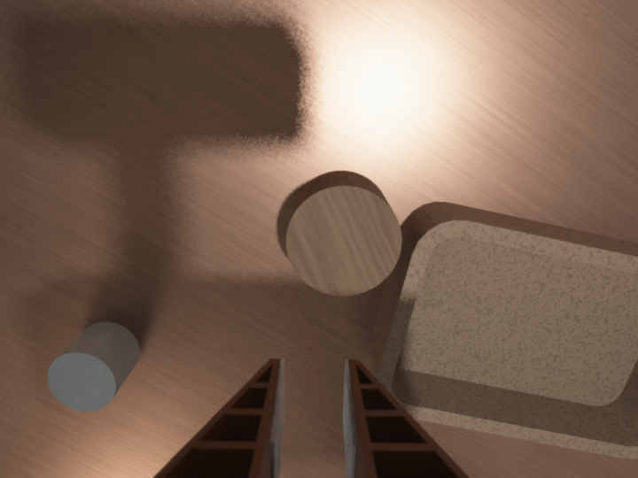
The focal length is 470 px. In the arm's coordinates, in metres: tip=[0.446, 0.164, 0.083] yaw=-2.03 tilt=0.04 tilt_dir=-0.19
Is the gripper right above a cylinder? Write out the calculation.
Cylinder: at (343, 235)
Going straight down, the gripper lands at: (317, 267)
Error right in the image ≈ 0.009 m
Error up in the image ≈ 0.023 m
Image right, in the arm's axes = (cos(yaw), sin(yaw)) = (cos(-2.03), sin(-2.03)) = (-0.443, -0.896)
Image up, in the arm's axes = (-sin(yaw), cos(yaw)) = (0.896, -0.443)
Move = error right × image right + error up × image up = 0.009 × (-0.443, -0.896) + 0.023 × (0.896, -0.443) = (0.017, -0.018) m
New position = tip + move = (0.446, 0.164) + (0.017, -0.018) = (0.463, 0.146) m
Distance to move = √(0.017² + (-0.018)²) = 0.025 m
Lined up (within 0.02 m)? 0.025 ≥ 0.02, so no
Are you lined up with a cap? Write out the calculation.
Cap: at (94, 366)
Going straight down, the gripper lands at: (317, 267)
Error right in the image ≈ -0.083 m
Error up in the image ≈ -0.032 m
Image right, in the arm's axes = (cos(yaw), sin(yaw)) = (cos(-2.03), sin(-2.03)) = (-0.443, -0.896)
Image up, in the arm's axes = (-sin(yaw), cos(yaw)) = (0.896, -0.443)
Move = error right × image right + error up × image up = -0.083 × (-0.443, -0.896) + (-0.032) × (0.896, -0.443) = (0.008, 0.089) m
New position = tip + move = (0.446, 0.164) + (0.008, 0.089) = (0.454, 0.253) m
Distance to move = √(0.008² + 0.089²) = 0.089 m
Lined up (within 0.02 m)? 0.089 ≥ 0.02, so no
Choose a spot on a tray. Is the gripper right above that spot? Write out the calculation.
Tray: at (512, 329)
Going straight down, the gripper lands at: (317, 267)
Error right in the image ≈ 0.082 m
Error up in the image ≈ -0.025 m
Image right, in the arm's axes = (cos(yaw), sin(yaw)) = (cos(-2.03), sin(-2.03)) = (-0.443, -0.896)
Image up, in the arm's axes = (-sin(yaw), cos(yaw)) = (0.896, -0.443)
Move = error right × image right + error up × image up = 0.082 × (-0.443, -0.896) + (-0.025) × (0.896, -0.443) = (-0.059, -0.062) m
New position = tip + move = (0.446, 0.164) + (-0.059, -0.062) = (0.387, 0.102) m
Distance to move = √((-0.059)² + (-0.062)²) = 0.086 m
Lined up (within 0.02 m)? 0.086 ≥ 0.02, so no
